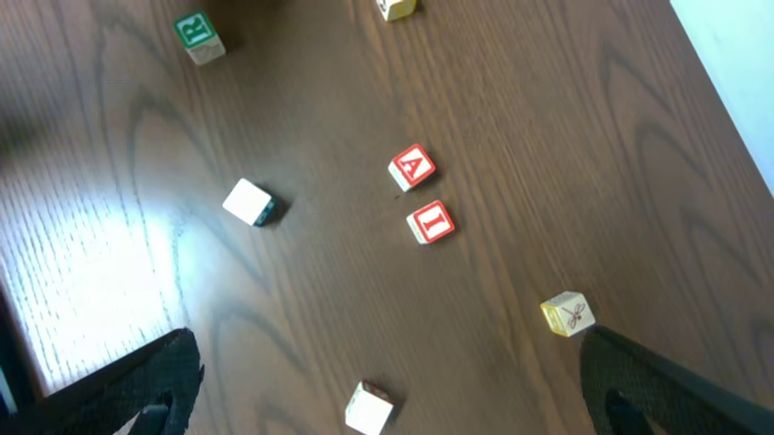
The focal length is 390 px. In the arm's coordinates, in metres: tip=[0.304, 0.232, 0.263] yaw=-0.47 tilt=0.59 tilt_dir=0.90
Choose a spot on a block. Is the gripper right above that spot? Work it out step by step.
Block: at (411, 169)
Going straight down, the gripper lands at: (344, 297)
Gap right in the picture ≈ 0.057 m
Gap up in the picture ≈ 0.115 m
Picture right, in the arm's axes = (cos(yaw), sin(yaw)) = (cos(-0.47), sin(-0.47)) = (0.892, -0.453)
Picture up, in the arm's axes = (-sin(yaw), cos(yaw)) = (0.453, 0.892)
Move = gap right · picture right + gap up · picture up = 0.057 · (0.892, -0.453) + 0.115 · (0.453, 0.892) = (0.103, 0.077) m
New position = tip + move = (0.304, 0.232) + (0.103, 0.077) = (0.407, 0.309) m
Length of the move = √(0.103² + 0.077²) = 0.129 m
Lined up (within 0.02 m)? 0.129 ≥ 0.02, so no
